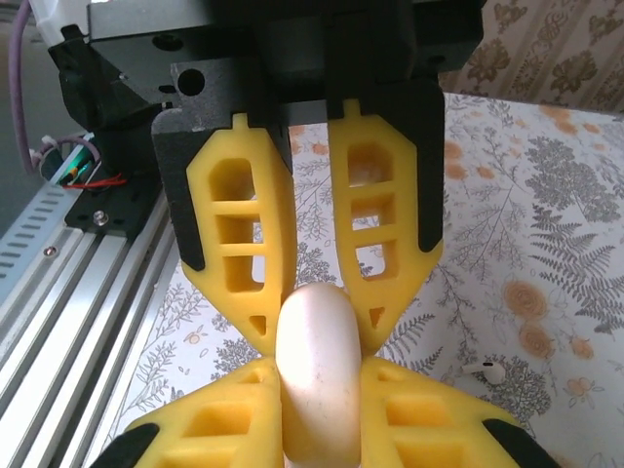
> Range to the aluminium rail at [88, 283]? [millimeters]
329 mm
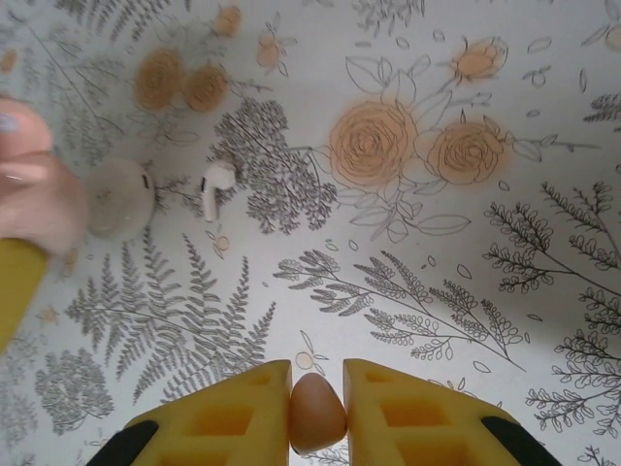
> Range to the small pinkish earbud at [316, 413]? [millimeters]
83 mm
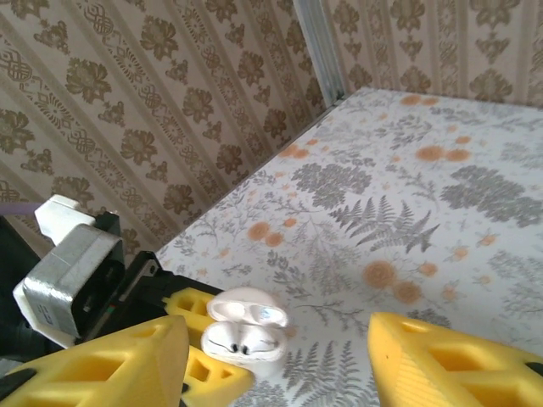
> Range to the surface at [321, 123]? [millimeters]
729 mm
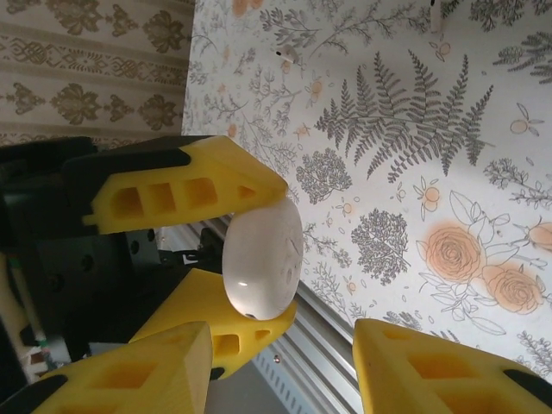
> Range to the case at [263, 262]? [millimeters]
110 mm
